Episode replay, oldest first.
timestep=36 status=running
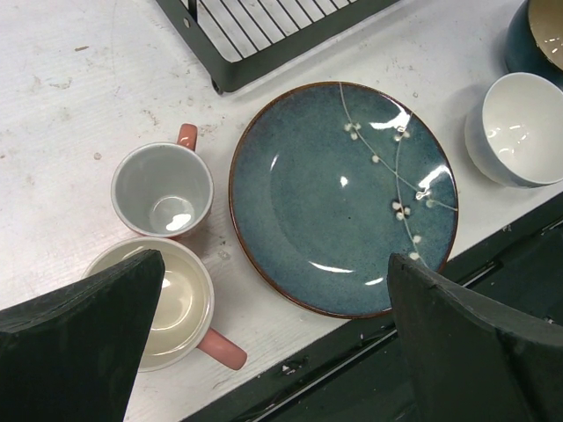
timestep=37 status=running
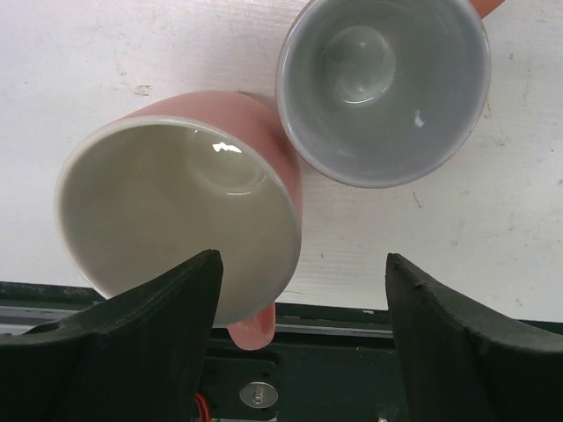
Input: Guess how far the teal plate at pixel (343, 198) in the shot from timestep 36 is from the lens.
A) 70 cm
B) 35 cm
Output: B)
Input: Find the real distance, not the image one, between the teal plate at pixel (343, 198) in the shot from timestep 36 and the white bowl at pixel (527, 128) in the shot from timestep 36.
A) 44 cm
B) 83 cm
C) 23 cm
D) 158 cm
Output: C)
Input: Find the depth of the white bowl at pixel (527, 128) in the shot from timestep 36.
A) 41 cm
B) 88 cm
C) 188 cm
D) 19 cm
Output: A)
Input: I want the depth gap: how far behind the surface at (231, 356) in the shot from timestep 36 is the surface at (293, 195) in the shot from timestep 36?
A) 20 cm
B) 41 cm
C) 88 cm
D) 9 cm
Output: D)
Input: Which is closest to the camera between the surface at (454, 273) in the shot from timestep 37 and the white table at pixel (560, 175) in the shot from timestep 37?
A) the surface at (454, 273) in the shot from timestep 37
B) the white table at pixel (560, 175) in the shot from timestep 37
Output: B)
